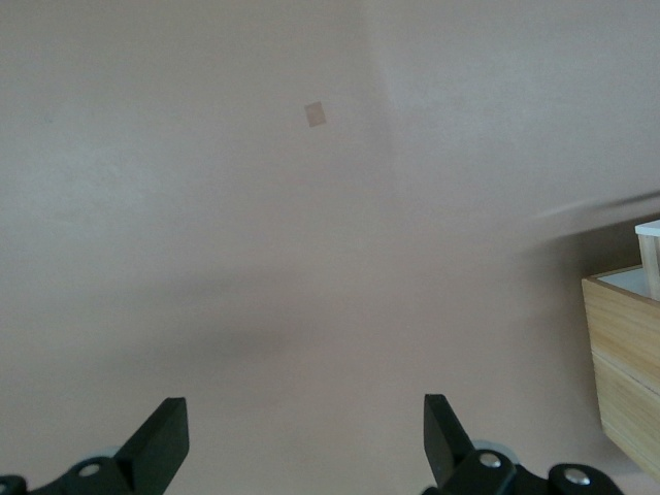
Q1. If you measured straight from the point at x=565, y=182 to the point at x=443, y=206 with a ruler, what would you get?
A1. 17.3 centimeters

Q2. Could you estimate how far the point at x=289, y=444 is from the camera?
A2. 63.5 centimeters

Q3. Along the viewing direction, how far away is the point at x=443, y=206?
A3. 56.6 centimeters

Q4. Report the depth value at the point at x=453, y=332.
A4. 59.8 centimeters

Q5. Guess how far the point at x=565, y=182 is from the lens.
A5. 55.6 centimeters

